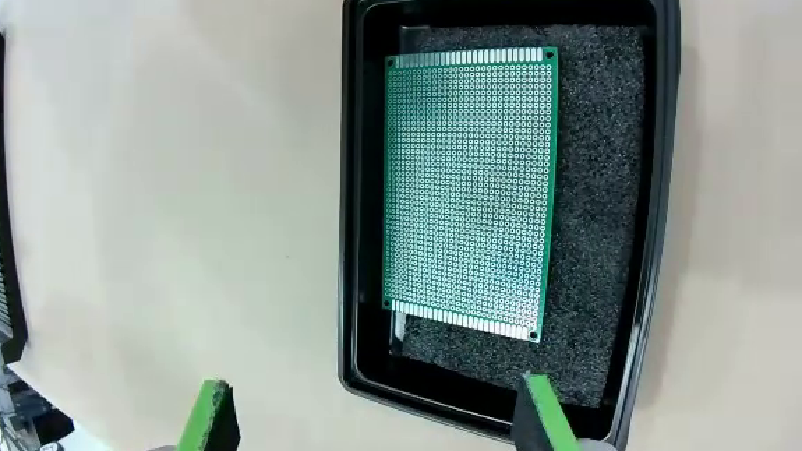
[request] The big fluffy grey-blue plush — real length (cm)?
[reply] Not in frame
